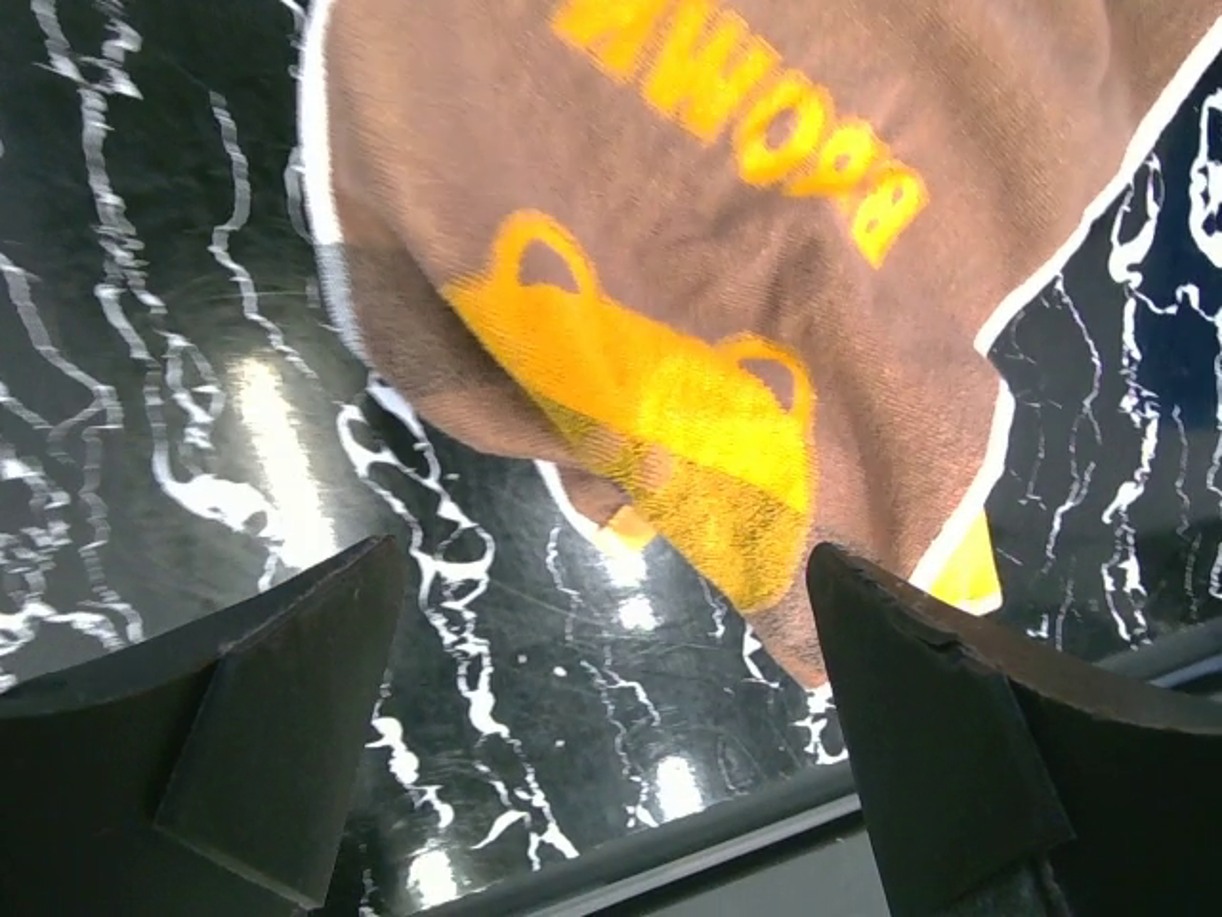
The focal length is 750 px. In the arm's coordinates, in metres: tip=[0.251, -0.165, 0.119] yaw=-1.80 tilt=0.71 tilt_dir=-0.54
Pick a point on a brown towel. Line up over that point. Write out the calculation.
Brown towel: pixel (690, 253)
Where the gripper would land: (526, 460)
Offset right in the picture ≈ 0.052 m
Offset up in the picture ≈ 0.069 m
Picture right, in the arm's axes = (cos(yaw), sin(yaw)) = (cos(-1.80), sin(-1.80)) = (-0.227, -0.974)
Picture up, in the arm's axes = (-sin(yaw), cos(yaw)) = (0.974, -0.227)
Move = offset right · picture right + offset up · picture up = 0.052 · (-0.227, -0.974) + 0.069 · (0.974, -0.227) = (0.055, -0.066) m
New position = tip + move = (0.251, -0.165) + (0.055, -0.066) = (0.306, -0.231) m
Length of the move = √(0.055² + (-0.066)²) = 0.086 m
Lined up already (within 0.02 m)? 0.086 ≥ 0.02, so no
